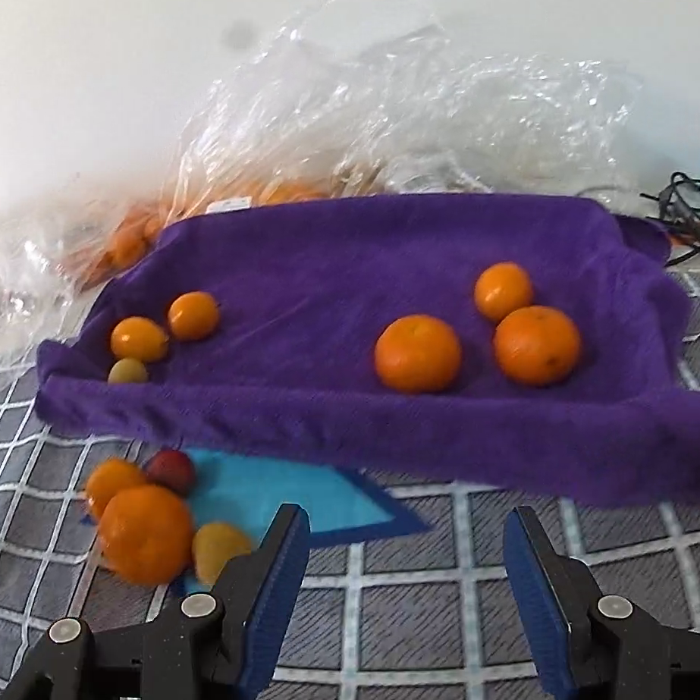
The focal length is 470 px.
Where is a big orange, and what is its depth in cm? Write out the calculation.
Position in the image: (538, 344)
Edges: (495, 354), (580, 337)
Apparent span = √((580 − 495)² + (354 − 337)²) = 87 px
Physical span ≈ 4.1 cm
Depth = focal length × physical span / apparent span = 470 × 4.1 / 87 = 22.1 cm
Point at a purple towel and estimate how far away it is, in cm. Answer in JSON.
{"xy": [306, 283], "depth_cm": 30.9}
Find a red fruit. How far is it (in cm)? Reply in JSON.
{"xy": [171, 468], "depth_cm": 19.3}
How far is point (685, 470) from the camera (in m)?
0.160
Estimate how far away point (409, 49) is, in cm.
34.5
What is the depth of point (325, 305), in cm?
28.6
